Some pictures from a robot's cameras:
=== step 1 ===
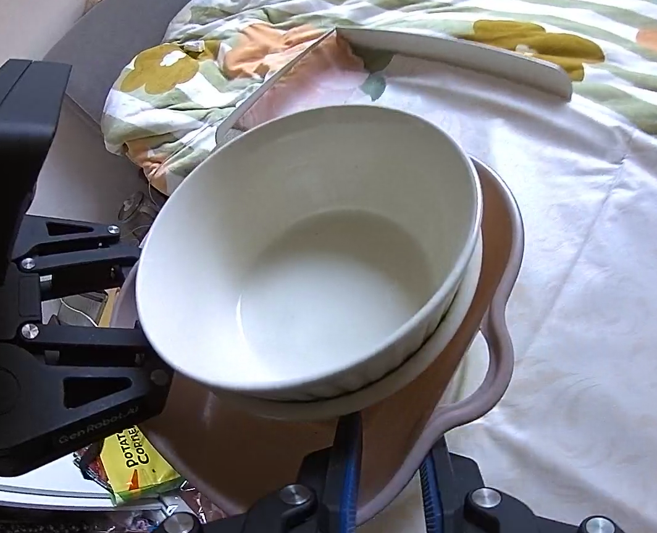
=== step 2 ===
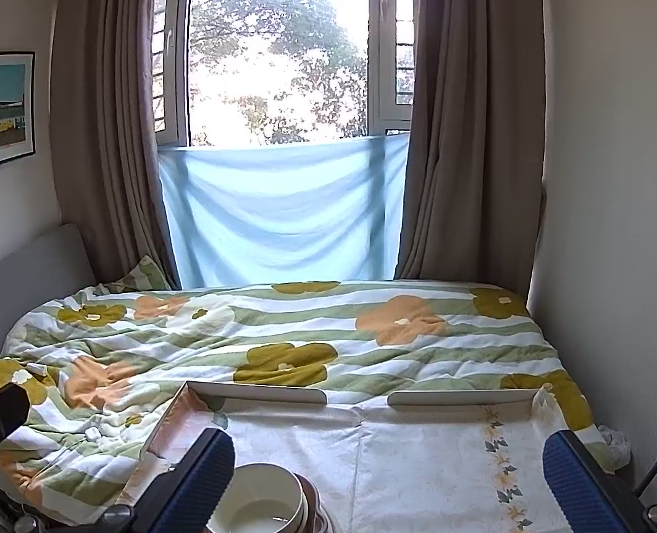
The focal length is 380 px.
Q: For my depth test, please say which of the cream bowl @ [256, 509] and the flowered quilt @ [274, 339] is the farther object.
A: The flowered quilt
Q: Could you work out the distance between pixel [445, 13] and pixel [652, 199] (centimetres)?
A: 102.3 centimetres
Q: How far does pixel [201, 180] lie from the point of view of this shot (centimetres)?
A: 165.7 centimetres
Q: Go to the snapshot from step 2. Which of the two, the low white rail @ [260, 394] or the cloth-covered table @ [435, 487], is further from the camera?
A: The low white rail
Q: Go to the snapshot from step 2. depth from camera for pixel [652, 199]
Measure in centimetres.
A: 65.2 centimetres
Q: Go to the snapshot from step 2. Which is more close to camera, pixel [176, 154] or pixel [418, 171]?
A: Pixel [418, 171]
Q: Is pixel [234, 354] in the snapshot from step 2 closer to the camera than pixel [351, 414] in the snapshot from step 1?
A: Nope
